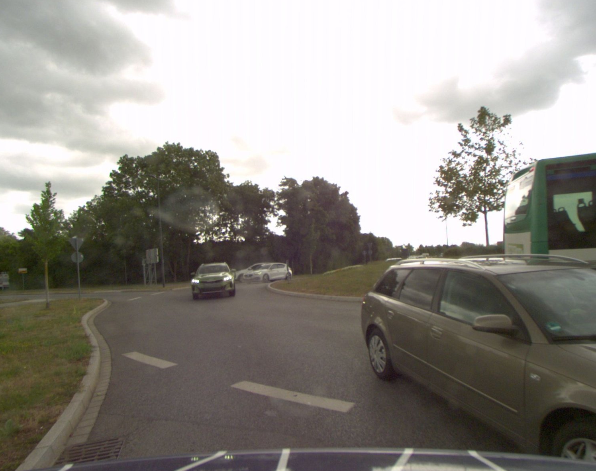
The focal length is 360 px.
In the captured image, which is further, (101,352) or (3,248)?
(3,248)

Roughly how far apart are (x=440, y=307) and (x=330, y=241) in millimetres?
51455

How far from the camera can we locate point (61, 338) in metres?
8.12

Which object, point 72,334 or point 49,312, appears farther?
point 49,312

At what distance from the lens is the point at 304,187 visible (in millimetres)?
55427

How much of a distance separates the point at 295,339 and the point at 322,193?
159 feet

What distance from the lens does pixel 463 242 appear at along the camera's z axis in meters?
21.3

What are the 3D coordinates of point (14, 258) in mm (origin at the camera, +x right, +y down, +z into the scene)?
(-48901, 3989, 60590)

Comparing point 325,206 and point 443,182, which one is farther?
point 325,206

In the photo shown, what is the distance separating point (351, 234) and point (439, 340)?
59.7 metres

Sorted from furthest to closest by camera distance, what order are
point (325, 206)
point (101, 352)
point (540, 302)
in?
1. point (325, 206)
2. point (101, 352)
3. point (540, 302)

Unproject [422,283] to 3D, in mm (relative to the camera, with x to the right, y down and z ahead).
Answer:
(1280, 509, 3781)

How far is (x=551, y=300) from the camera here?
2.85 metres

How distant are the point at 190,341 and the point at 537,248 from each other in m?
6.77

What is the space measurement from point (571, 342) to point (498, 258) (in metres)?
3.43

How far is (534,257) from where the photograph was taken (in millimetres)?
6143

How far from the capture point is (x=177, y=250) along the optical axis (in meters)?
40.1

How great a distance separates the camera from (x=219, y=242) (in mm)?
52310

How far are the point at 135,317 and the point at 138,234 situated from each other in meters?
28.7

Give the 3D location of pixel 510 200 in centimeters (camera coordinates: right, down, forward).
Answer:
(354, -56, 628)

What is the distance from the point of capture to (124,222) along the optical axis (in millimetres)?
40652

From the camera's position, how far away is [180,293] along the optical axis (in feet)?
69.9

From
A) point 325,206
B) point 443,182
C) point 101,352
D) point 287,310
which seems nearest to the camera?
point 101,352
